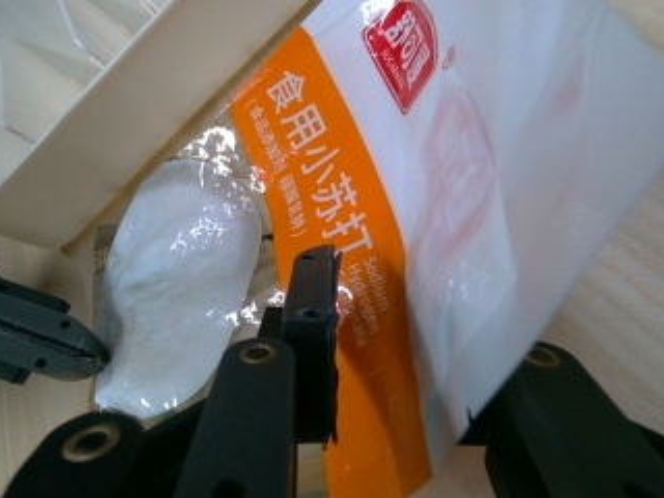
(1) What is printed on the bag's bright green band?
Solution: The band isn't green but orange, and it has white Chinese and English text on it.
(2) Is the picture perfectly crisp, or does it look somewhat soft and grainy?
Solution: It looks somewhat soft and grainy.
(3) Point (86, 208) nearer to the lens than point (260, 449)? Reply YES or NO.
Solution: NO
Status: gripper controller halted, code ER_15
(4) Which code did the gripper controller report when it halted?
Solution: ER_15
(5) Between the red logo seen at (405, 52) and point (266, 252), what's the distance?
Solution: 0.069 meters or so.
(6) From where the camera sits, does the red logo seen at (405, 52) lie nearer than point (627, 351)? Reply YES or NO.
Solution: NO
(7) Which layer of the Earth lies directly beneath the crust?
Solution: The mantle
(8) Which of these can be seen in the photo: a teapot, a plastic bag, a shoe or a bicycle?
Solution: Bag
